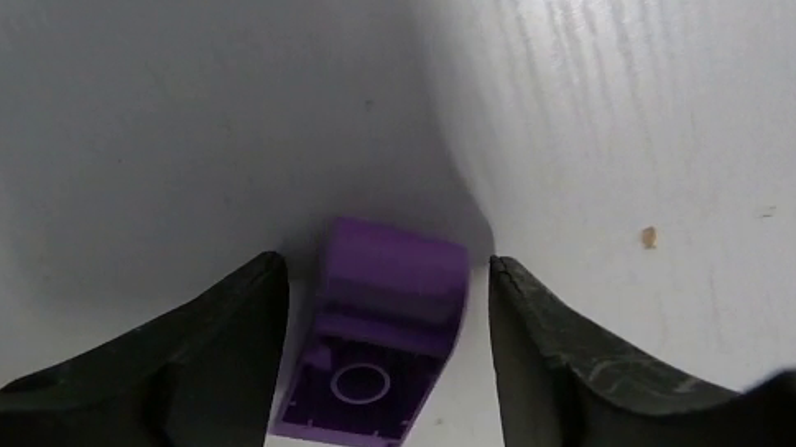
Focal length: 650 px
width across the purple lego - 0.03 m
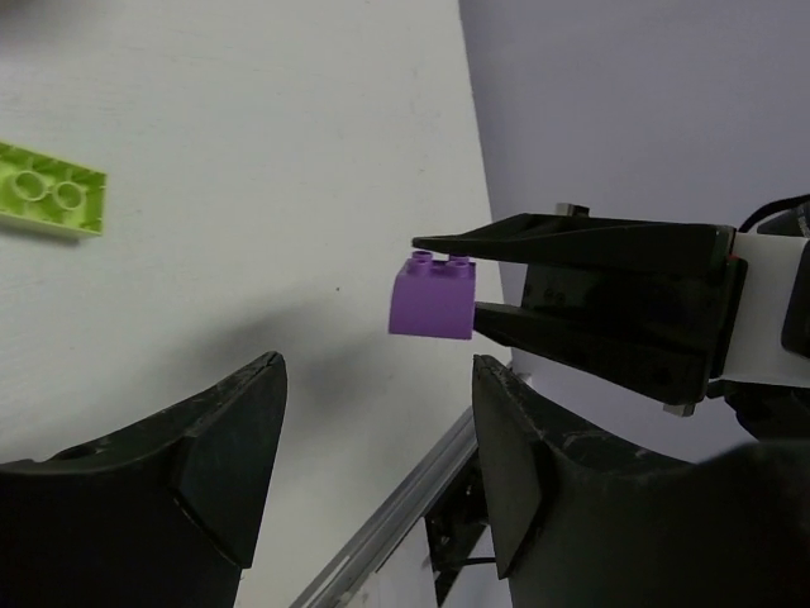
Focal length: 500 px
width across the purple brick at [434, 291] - 0.03 m
